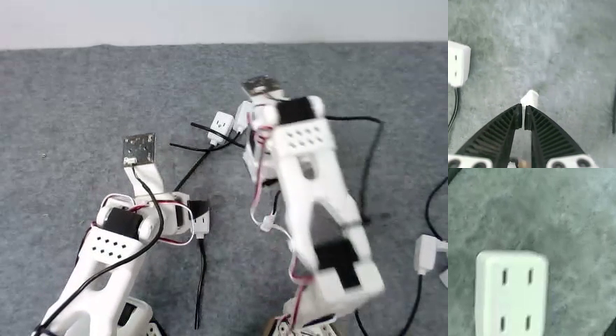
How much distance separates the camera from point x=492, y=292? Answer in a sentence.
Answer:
The z-distance from the camera to point x=492, y=292 is 16.5 cm.
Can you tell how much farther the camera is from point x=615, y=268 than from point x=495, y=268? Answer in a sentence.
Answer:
The depth gap between point x=495, y=268 and the farther point x=615, y=268 is 5.0 cm.
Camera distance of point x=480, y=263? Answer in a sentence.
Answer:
The z-distance from the camera to point x=480, y=263 is 17.0 cm.
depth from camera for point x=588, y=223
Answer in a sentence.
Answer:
From the viewpoint of this photo, point x=588, y=223 is 21.0 cm away.
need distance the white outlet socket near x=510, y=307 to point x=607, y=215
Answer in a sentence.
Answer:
Measured point to point, the white outlet socket near x=510, y=307 and point x=607, y=215 are 8.2 cm apart.
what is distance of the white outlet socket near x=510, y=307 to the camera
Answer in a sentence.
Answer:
The white outlet socket near x=510, y=307 is at a depth of 16.8 cm.
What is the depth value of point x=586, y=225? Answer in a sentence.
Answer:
Point x=586, y=225 sits 21.0 cm from the camera.
